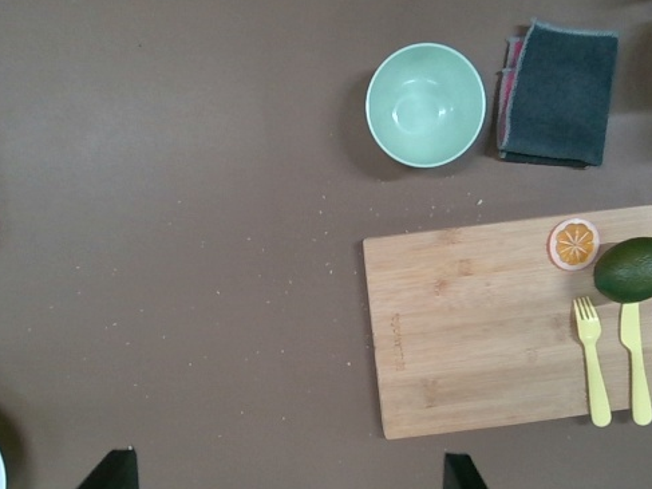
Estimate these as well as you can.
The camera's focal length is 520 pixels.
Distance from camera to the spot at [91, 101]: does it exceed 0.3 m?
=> yep
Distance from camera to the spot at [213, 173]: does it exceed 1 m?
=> nope
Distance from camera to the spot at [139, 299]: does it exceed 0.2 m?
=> yep
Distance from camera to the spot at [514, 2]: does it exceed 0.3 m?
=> yep
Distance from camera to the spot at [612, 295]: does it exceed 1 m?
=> nope
